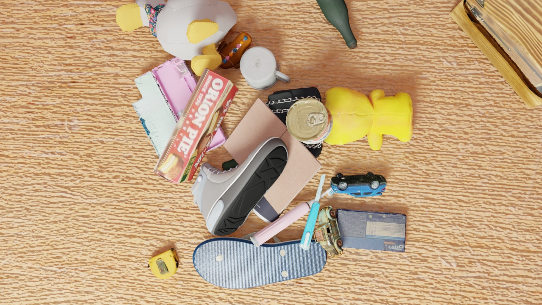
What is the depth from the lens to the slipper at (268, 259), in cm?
86.2
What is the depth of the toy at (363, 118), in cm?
83.5
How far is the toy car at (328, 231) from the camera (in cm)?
84.0
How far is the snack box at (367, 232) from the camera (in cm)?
85.5
